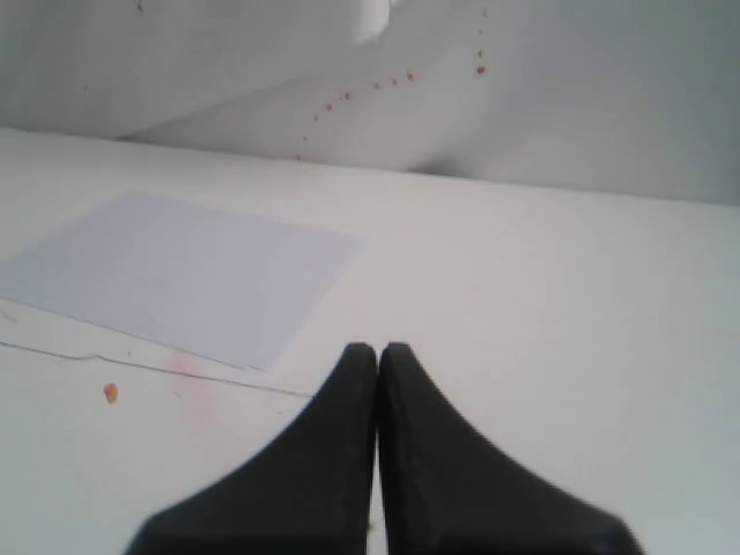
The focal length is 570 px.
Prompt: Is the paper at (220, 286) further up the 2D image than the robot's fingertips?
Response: Yes.

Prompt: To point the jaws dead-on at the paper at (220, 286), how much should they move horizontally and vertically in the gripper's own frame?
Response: The gripper should go 5.2 inches to the left and 5.3 inches down.

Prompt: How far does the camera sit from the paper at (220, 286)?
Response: Its depth is about 20.5 inches.

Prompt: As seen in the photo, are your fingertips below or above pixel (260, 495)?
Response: The fingertips appear above pixel (260, 495) in the photo.

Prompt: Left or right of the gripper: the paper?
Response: Confirmed: left.

